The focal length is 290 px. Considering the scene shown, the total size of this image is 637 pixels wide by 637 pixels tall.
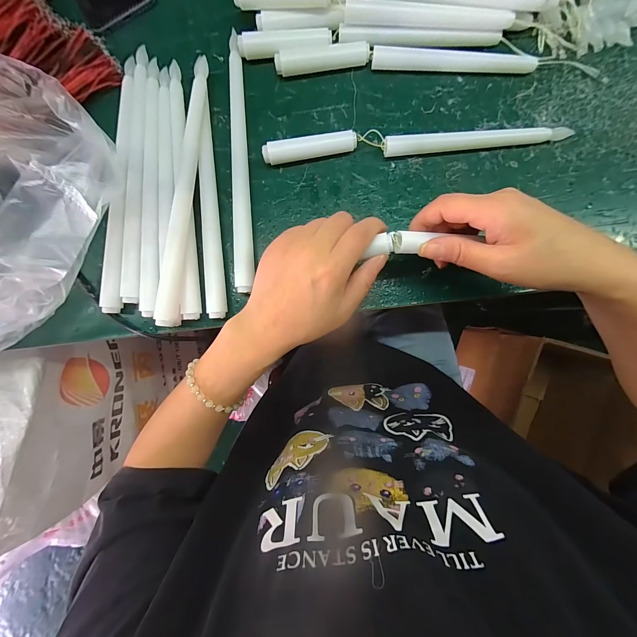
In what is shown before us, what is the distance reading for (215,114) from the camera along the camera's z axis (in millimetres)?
285

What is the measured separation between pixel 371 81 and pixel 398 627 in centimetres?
40.3

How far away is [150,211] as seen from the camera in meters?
0.280

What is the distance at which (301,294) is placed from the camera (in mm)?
206

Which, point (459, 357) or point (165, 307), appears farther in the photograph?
point (459, 357)

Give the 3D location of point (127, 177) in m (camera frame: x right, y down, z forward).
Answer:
(-0.184, -0.136, 0.277)

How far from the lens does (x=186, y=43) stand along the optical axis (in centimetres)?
28.3

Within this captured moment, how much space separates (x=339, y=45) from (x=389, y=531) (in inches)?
15.77

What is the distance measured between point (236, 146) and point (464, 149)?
219mm

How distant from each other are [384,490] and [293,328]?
151mm

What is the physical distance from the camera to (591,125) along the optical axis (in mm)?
267

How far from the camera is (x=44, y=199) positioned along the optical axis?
0.220 m

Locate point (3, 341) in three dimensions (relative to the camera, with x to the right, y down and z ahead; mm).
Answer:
(-315, 23, 287)

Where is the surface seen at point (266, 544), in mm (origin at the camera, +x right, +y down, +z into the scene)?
(-36, 153, 195)

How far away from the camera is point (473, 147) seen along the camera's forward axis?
0.272m

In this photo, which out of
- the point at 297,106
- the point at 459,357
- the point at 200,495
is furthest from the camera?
the point at 459,357

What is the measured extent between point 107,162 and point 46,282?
118 millimetres

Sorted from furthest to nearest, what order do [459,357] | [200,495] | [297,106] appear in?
1. [459,357]
2. [297,106]
3. [200,495]

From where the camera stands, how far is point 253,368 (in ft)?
0.740

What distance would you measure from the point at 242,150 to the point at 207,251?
0.345 feet

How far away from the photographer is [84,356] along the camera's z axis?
49.3 centimetres

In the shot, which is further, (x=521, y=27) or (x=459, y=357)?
(x=459, y=357)

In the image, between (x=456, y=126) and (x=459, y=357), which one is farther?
(x=459, y=357)
